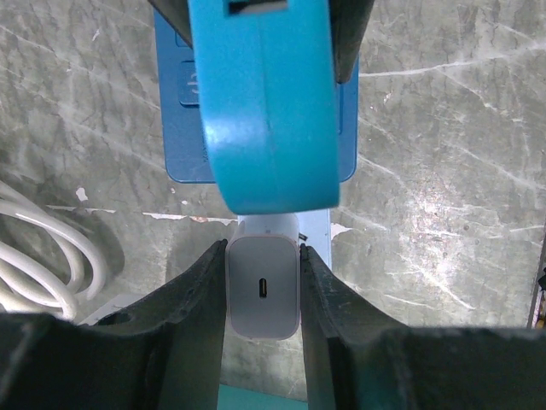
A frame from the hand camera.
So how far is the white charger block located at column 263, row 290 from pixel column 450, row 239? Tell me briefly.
Close to 11.5 cm.
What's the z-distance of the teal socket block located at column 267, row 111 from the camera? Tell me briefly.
Close to 4.9 cm.
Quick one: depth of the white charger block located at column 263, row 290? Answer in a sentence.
The white charger block located at column 263, row 290 sits about 13.5 cm away.
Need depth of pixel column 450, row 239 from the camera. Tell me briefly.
Approximately 19.4 cm.
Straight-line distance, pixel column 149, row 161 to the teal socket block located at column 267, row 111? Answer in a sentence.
My estimate is 17.0 cm.
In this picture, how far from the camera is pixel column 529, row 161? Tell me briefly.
18.3 cm, roughly.
